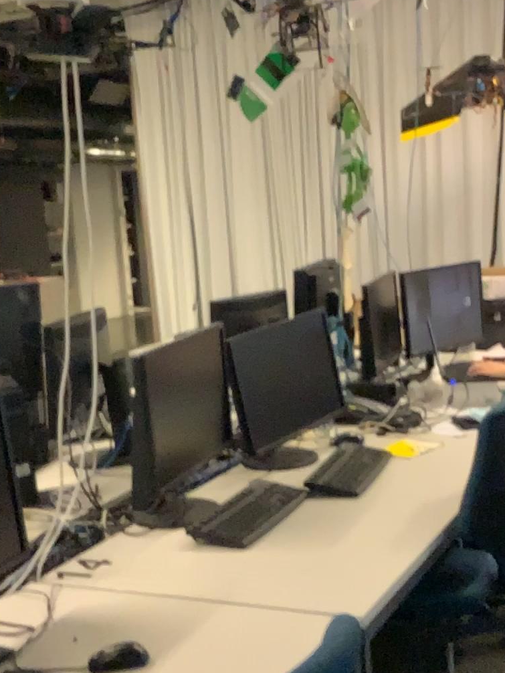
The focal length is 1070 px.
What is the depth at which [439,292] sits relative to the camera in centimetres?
465

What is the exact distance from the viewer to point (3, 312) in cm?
298

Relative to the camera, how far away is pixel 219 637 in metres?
2.06

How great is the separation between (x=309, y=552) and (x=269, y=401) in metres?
0.82

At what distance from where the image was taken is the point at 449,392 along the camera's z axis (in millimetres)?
4032

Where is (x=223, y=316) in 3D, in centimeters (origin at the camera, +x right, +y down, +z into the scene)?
(-9, -6, 344)

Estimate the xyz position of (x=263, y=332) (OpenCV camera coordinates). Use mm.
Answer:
(36, -14, 3316)

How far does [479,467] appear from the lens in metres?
2.64

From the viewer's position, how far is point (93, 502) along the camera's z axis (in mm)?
2930

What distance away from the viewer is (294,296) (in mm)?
4671

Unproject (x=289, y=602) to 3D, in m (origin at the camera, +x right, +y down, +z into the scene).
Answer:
(0.08, 0.56, 2.23)

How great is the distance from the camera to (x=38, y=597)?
2.32 metres

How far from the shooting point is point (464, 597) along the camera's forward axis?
2.76 m
